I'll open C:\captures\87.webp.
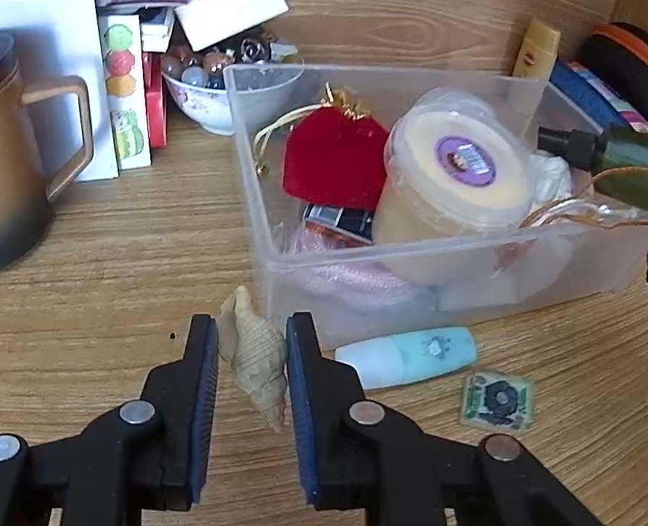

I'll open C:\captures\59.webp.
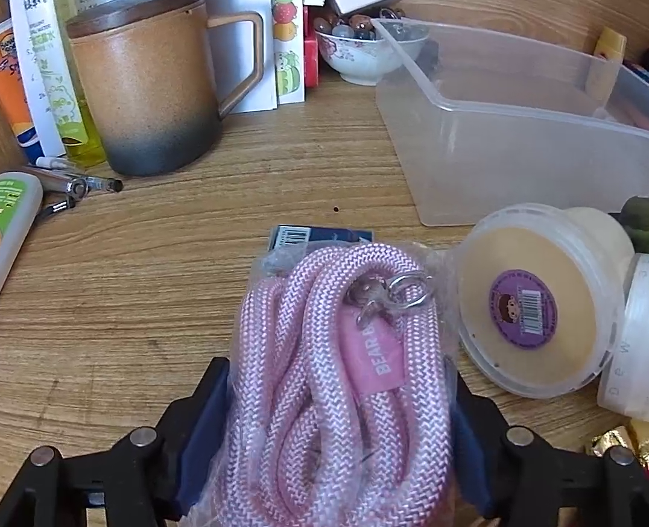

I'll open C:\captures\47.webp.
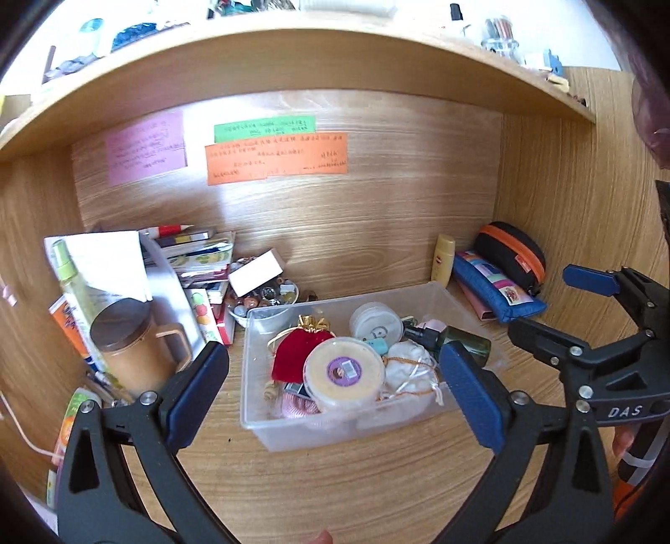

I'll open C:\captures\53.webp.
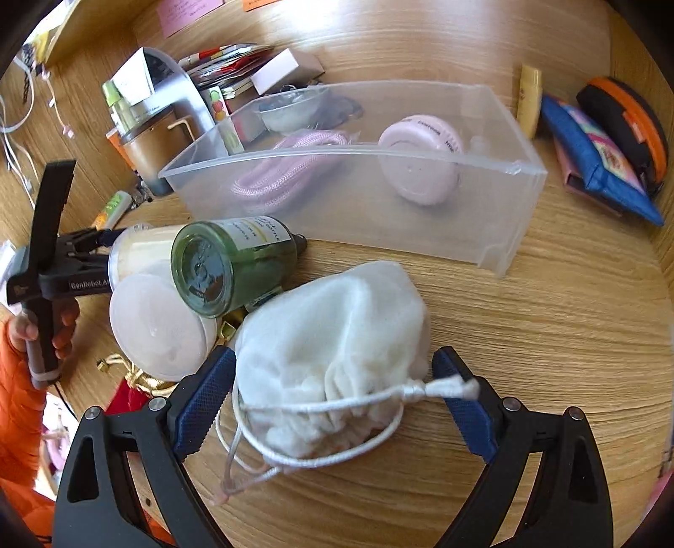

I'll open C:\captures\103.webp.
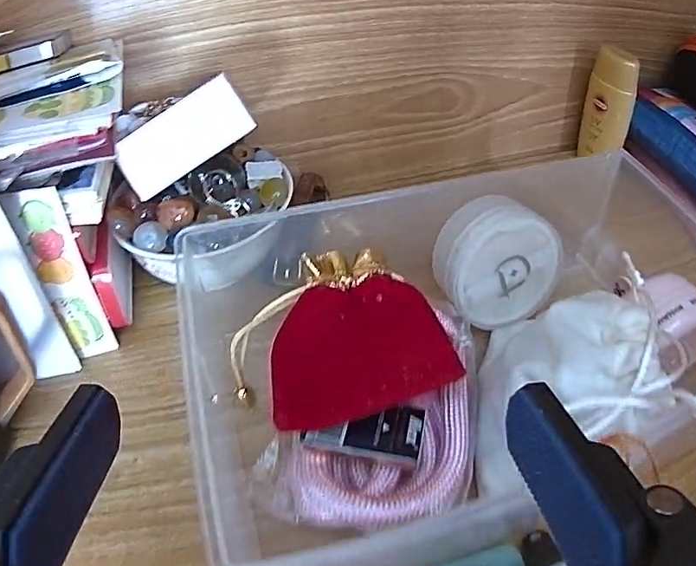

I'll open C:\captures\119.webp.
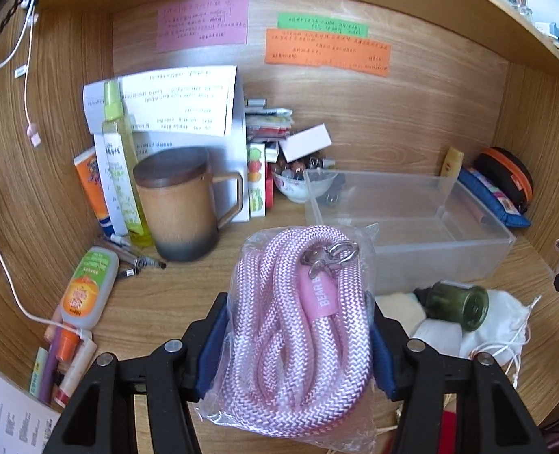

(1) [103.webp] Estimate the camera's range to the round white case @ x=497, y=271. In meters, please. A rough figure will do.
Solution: 0.24 metres
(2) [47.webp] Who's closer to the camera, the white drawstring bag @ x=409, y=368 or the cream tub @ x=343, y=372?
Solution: the cream tub
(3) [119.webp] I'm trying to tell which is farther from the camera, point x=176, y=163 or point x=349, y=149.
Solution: point x=349, y=149
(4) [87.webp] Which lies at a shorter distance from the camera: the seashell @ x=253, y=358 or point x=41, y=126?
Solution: the seashell @ x=253, y=358
